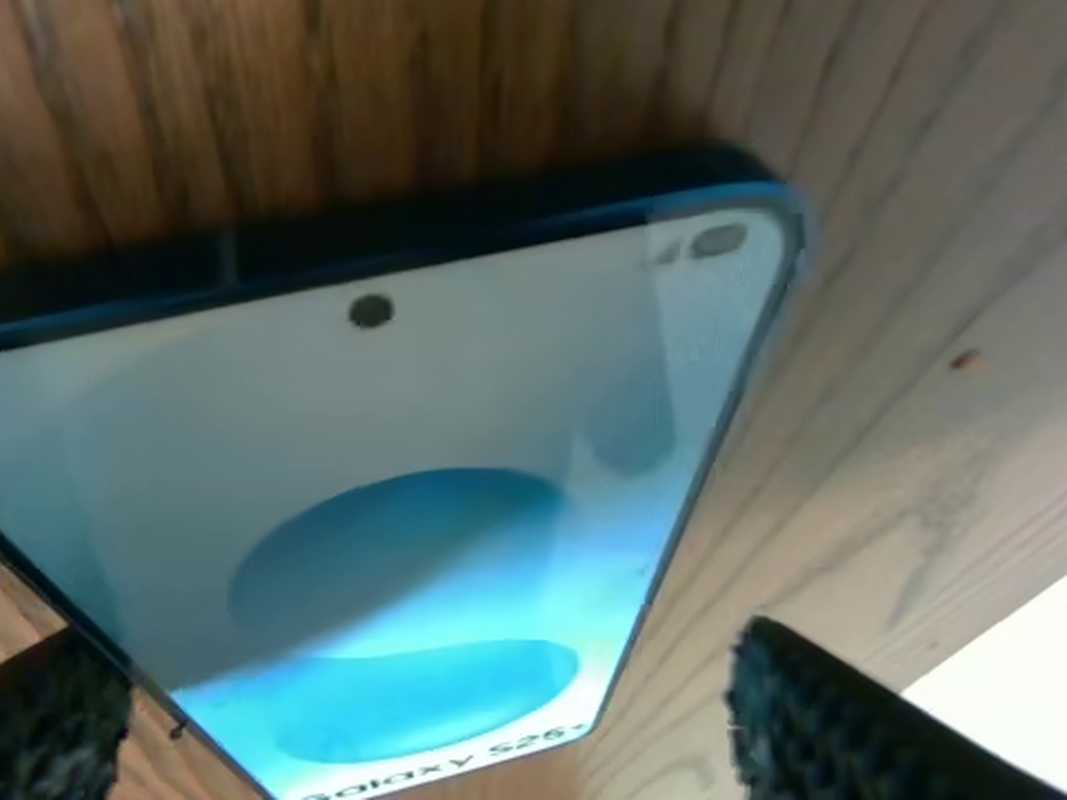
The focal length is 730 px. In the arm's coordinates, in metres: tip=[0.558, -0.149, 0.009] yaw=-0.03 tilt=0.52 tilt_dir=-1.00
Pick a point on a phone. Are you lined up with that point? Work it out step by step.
Phone: at (321, 441)
Spot straight below the gripper: (419, 625)
Error right in the image ≈ -0.008 m
Error up in the image ≈ 0.043 m
Image right, in the arm's axes = (cos(yaw), sin(yaw)) = (cos(-0.03), sin(-0.03)) = (1.000, -0.030)
Image up, in the arm's axes = (-sin(yaw), cos(yaw)) = (0.030, 1.000)
Move = error right × image right + error up × image up = -0.008 × (1.000, -0.030) + 0.043 × (0.030, 1.000) = (-0.007, 0.043) m
Target = tip + move = (0.558, -0.149) + (-0.007, 0.043) = (0.551, -0.106) m
Distance to move = √((-0.007)² + 0.043²) = 0.044 m
Lined up (within 0.02 m)? 0.044 ≥ 0.02, so no
